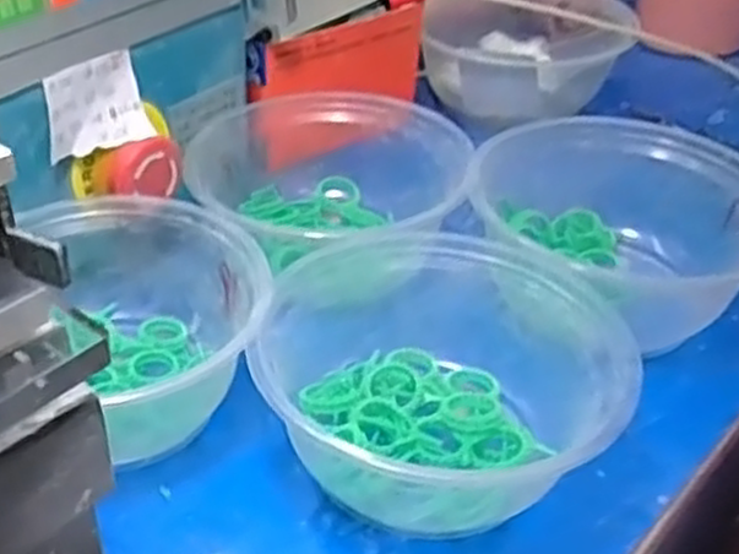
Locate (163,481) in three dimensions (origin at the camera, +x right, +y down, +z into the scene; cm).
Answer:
(-8.2, 8.1, 35.4)

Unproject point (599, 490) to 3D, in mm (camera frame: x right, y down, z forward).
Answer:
(87, 83, 367)

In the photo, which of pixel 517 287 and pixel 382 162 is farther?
pixel 382 162

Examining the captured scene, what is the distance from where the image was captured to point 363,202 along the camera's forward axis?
514 millimetres

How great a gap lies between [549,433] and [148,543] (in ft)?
0.522

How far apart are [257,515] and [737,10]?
20.76 inches

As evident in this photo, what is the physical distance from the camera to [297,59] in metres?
0.524

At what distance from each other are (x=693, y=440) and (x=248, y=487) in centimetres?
18.1

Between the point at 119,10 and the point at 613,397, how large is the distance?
258 mm

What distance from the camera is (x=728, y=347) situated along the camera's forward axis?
1.456 feet

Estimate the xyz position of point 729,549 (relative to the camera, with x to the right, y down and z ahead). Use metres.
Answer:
(0.354, 0.276, 0.966)

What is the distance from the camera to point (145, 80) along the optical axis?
432 millimetres

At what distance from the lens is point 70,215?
0.408 meters

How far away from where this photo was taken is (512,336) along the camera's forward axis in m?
0.395

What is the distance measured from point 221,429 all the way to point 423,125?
0.193m

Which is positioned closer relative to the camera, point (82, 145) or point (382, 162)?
point (82, 145)

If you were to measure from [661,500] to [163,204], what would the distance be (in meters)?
0.238

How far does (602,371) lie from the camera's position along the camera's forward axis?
1.147ft

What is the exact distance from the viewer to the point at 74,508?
24.7 cm

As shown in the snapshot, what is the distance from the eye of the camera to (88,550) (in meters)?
0.268
